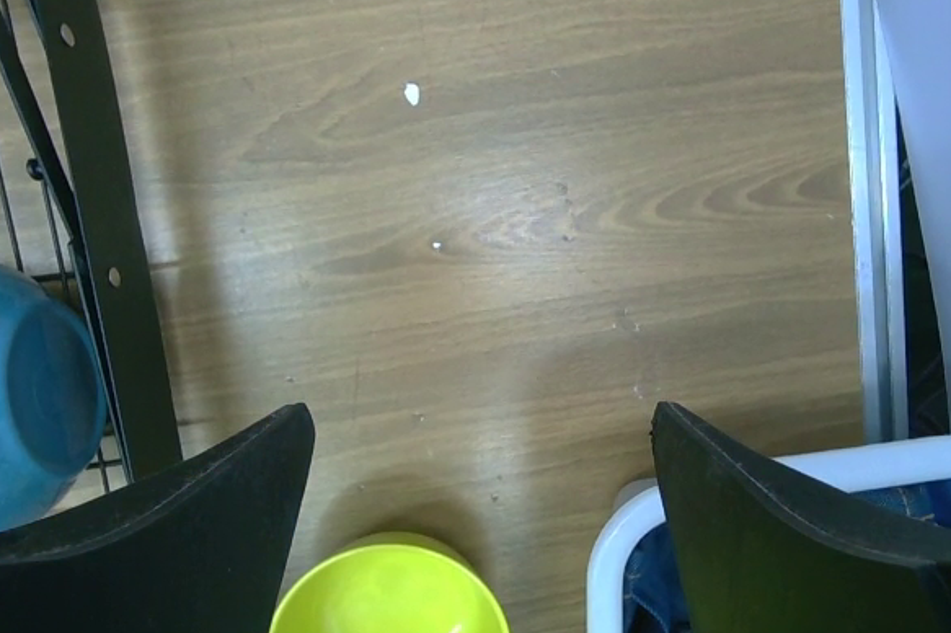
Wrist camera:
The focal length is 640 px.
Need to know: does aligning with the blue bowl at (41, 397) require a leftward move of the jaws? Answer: yes
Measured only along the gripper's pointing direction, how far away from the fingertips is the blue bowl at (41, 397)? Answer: 58 millimeters
